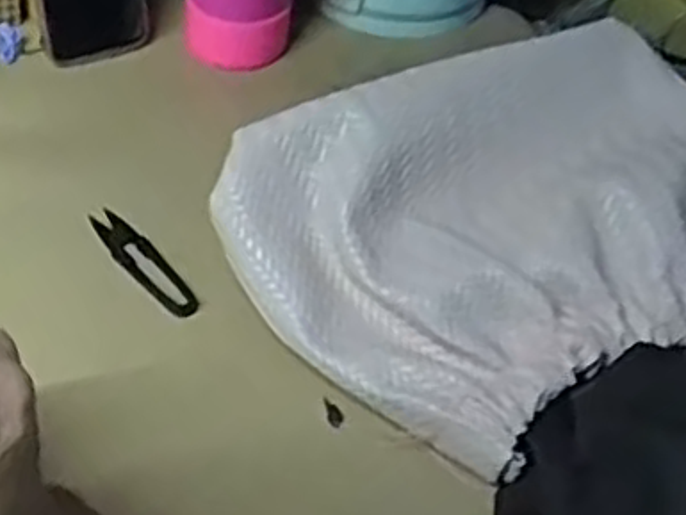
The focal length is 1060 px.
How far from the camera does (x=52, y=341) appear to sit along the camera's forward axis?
0.591 metres

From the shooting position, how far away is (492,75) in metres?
0.641

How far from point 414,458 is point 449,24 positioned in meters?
0.393

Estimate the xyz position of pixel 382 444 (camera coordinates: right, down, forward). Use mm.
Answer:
(18, 99, 572)

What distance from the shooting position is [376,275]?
1.934 ft

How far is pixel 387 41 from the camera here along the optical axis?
2.733 ft

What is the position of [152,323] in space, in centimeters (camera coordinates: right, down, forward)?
(-11.0, 3.8, 60.3)

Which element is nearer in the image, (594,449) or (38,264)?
(594,449)

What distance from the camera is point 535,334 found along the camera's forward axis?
58.3cm

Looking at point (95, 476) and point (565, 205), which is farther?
point (565, 205)

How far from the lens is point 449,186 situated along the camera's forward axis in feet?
2.065

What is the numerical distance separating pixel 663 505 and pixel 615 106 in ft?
0.783

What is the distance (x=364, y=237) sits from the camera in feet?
1.954

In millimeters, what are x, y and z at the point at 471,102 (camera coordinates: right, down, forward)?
(70, -89, 635)

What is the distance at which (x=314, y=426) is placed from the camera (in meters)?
0.575

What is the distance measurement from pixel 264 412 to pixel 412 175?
0.529 feet

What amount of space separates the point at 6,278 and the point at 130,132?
0.146m

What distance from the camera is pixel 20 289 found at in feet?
1.998

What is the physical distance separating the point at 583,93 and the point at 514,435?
226 mm

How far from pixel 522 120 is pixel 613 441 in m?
0.193
